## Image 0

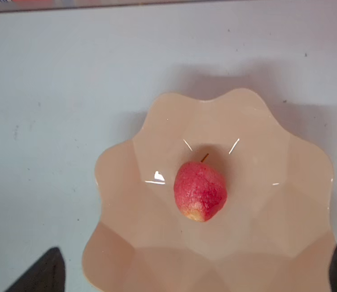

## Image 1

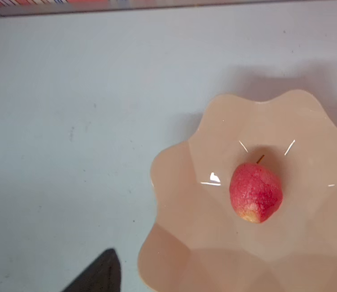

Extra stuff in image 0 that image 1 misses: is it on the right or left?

Right

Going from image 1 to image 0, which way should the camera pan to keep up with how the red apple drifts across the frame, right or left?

Left

